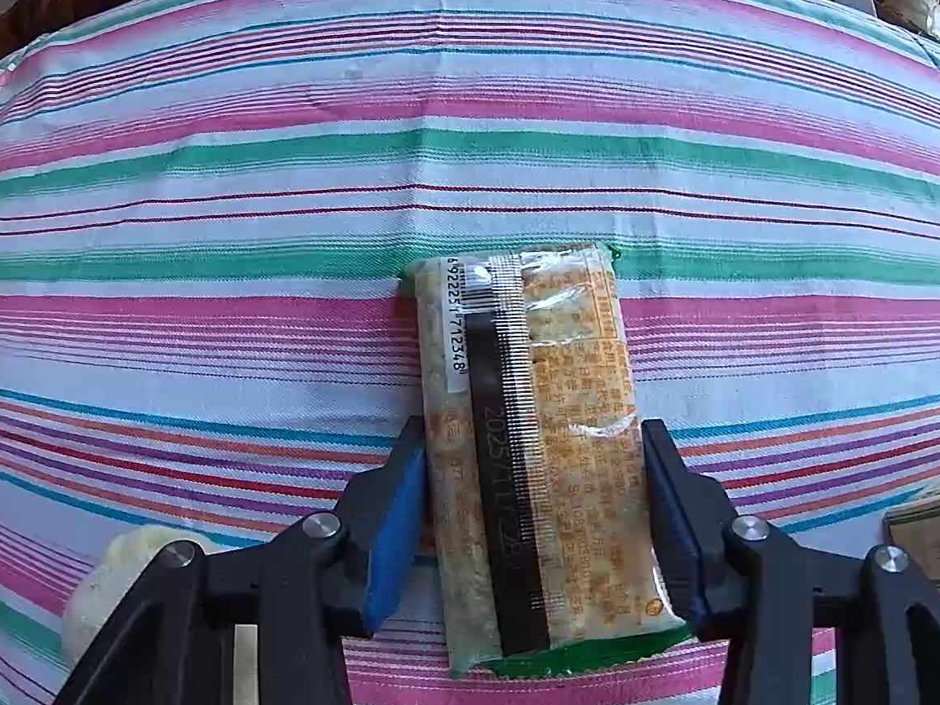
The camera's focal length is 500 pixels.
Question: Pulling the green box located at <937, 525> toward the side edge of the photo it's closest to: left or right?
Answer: Right

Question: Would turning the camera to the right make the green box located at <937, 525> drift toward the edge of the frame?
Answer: No

